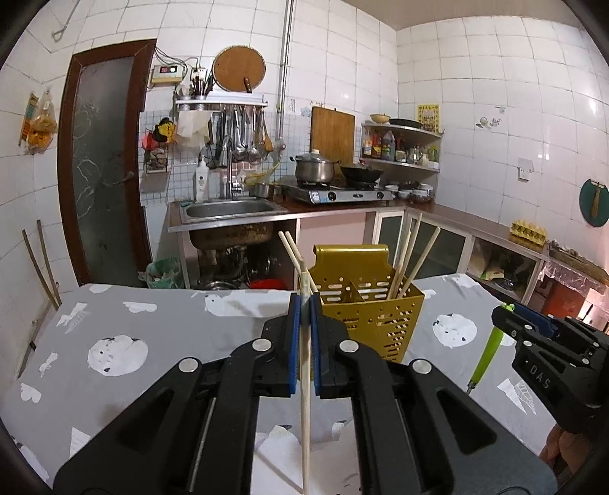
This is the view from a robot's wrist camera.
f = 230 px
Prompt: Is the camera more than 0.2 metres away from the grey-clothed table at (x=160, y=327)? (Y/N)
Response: Y

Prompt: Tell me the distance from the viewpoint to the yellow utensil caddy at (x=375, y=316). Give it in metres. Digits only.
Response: 0.26

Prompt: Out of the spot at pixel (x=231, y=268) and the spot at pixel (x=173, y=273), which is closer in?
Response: spot at pixel (x=173, y=273)

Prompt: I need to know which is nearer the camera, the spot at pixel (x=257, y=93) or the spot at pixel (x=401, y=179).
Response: spot at pixel (x=257, y=93)

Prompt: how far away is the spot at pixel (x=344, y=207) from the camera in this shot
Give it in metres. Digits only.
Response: 1.34

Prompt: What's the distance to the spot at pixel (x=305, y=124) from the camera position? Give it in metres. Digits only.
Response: 1.62

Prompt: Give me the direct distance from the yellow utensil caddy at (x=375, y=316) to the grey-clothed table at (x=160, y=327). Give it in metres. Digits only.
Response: 0.35

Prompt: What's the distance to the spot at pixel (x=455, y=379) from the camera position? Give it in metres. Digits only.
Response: 0.26

